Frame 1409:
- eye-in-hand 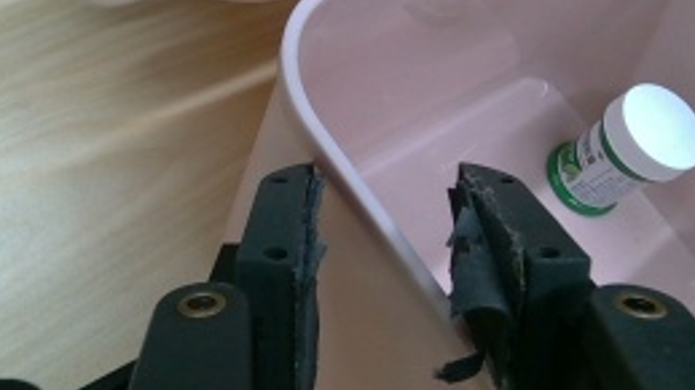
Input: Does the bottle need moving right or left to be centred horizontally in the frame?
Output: left
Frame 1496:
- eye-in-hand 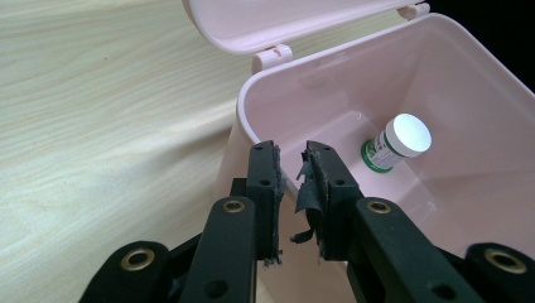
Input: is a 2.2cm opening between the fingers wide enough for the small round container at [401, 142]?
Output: No.
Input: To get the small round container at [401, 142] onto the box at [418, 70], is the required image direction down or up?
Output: up
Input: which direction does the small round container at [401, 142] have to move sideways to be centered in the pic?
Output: left
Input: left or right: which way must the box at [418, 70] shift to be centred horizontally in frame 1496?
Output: left
